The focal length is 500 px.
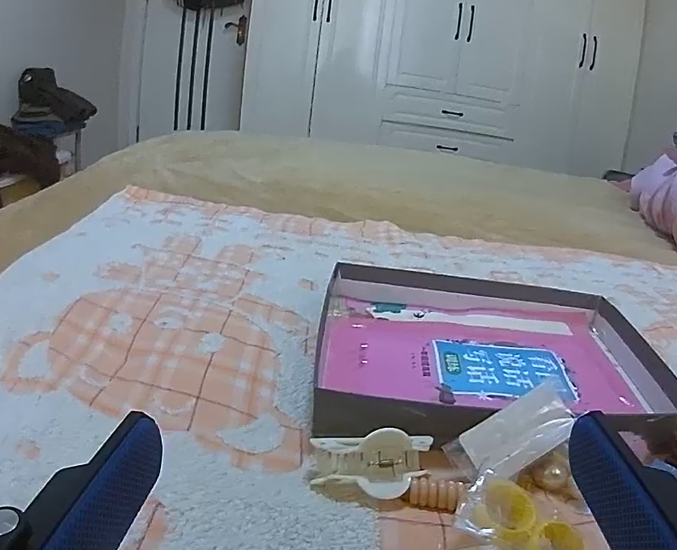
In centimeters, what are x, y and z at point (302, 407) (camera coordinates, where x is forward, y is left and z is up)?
(34.8, 2.6, -9.4)

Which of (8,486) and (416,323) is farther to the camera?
(416,323)

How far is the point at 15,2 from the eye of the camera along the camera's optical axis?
1696 mm

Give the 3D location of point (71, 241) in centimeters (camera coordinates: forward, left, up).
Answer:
(55.9, 33.3, 4.3)

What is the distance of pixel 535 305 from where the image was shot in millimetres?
510

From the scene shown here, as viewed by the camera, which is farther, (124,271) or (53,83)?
(53,83)

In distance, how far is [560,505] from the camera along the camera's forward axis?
26.2 cm

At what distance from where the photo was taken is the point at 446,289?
0.512 m

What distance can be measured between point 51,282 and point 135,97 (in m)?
3.163

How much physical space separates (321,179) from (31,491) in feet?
3.041

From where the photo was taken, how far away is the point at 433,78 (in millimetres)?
2609

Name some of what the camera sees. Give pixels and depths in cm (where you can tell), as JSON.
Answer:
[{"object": "pink book", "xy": [405, 362], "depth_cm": 41.3}, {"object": "clear bag", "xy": [514, 516]}]

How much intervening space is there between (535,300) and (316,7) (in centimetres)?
248.9

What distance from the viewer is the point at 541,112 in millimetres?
2657

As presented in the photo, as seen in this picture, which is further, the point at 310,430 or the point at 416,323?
the point at 416,323

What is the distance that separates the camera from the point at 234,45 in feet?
9.751

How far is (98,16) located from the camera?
8.294 feet

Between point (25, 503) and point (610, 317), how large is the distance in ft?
1.767
